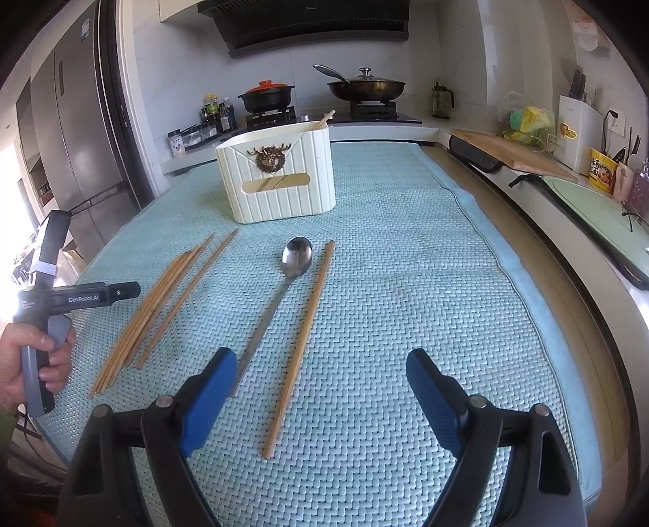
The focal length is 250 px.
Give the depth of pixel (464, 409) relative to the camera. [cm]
6.2 centimeters.
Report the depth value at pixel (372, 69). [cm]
90.2 centimeters.
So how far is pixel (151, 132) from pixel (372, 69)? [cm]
107.1 centimeters.
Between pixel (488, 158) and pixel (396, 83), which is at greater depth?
Pixel (396, 83).
